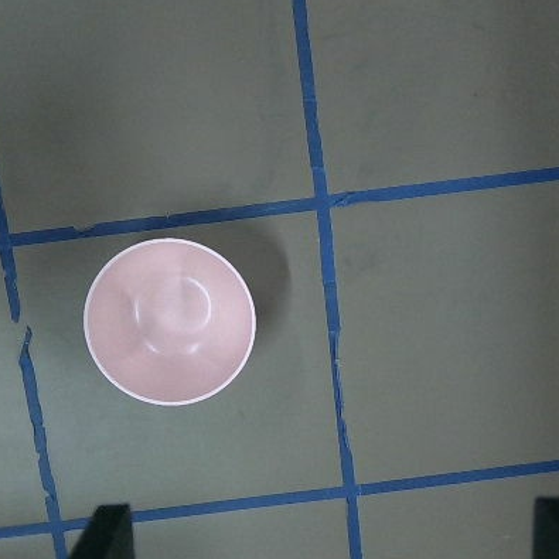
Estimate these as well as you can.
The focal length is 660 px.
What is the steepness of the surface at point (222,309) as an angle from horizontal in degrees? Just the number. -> 32
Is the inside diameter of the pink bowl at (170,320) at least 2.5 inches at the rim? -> Yes.
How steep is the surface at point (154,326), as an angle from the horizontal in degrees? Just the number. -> 8
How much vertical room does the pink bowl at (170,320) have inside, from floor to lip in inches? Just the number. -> 1.8
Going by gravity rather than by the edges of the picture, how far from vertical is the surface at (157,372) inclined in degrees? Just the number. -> 29
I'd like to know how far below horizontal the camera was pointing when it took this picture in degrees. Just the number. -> 81
